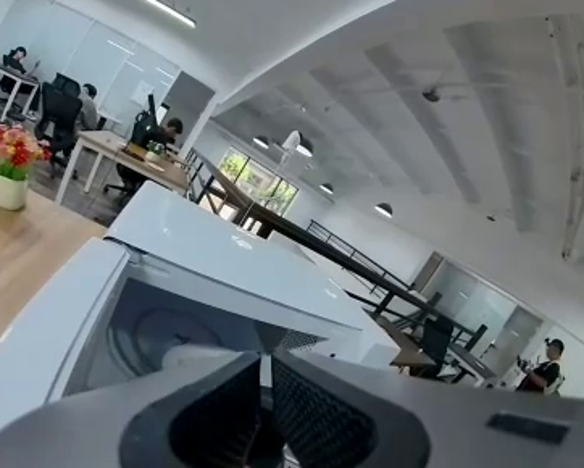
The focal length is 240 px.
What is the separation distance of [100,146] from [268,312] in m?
1.931

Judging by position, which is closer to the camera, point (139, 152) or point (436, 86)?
point (139, 152)

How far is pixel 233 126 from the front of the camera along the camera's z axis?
16.540ft

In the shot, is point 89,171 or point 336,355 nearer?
point 336,355

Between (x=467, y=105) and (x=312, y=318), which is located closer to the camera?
(x=312, y=318)

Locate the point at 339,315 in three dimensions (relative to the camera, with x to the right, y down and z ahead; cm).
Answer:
(6.9, 11.7, 34.2)

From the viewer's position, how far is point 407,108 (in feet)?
10.832

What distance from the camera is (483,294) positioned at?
4.724 metres

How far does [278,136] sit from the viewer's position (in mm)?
5580

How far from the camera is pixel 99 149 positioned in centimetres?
141.6

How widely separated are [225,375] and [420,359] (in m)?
1.789

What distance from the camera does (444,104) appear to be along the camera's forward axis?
2786mm

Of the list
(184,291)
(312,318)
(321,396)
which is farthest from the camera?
(312,318)

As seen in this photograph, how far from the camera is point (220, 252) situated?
28.9cm

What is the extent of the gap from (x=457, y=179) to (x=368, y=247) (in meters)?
2.485

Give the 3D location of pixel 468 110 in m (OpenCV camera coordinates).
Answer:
(2.308, -1.556, 2.624)

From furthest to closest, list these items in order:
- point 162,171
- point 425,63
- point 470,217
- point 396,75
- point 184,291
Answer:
point 470,217
point 396,75
point 425,63
point 162,171
point 184,291

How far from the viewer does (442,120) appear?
3097 millimetres

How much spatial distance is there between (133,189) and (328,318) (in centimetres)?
315.0

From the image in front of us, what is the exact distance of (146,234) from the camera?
20.6 cm

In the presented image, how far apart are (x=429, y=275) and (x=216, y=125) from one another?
585.6cm

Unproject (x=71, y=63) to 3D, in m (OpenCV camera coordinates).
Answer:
(-3.692, -2.953, 2.652)

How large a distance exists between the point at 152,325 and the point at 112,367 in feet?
0.418
